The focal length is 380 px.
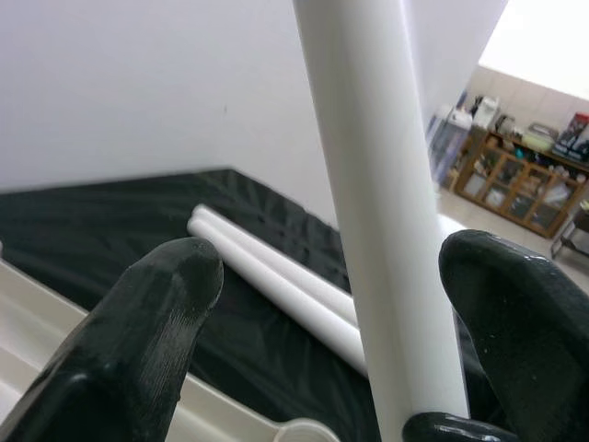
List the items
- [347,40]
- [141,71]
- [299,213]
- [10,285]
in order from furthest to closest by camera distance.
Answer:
1. [299,213]
2. [141,71]
3. [10,285]
4. [347,40]

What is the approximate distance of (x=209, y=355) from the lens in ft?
1.044

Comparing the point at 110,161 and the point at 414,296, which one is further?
the point at 110,161

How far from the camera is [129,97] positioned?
482 millimetres

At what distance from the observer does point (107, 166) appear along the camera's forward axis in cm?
50.5

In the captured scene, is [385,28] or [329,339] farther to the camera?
[329,339]

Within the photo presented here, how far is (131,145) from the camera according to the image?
521mm

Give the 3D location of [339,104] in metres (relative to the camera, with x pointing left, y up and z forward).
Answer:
(-0.014, 0.039, 0.127)

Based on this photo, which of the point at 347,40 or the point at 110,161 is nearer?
the point at 347,40

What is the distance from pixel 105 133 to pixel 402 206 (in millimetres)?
466

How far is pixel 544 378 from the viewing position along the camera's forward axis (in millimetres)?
66

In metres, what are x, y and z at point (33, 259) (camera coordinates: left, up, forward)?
(0.249, -0.038, 0.344)

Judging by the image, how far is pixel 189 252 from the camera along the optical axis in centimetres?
8.5

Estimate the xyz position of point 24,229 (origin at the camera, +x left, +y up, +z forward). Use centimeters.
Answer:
(28.1, -1.1, 37.7)

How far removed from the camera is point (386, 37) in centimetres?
12.5

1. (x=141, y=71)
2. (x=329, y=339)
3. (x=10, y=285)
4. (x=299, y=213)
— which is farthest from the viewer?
(x=299, y=213)

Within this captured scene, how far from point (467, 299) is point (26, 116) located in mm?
470

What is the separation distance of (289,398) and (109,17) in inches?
17.38

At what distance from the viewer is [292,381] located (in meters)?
0.327

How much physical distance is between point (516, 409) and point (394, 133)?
86 mm

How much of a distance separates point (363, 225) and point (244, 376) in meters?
0.237

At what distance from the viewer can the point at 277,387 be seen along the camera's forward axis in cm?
31.6

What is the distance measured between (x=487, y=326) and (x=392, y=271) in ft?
0.142
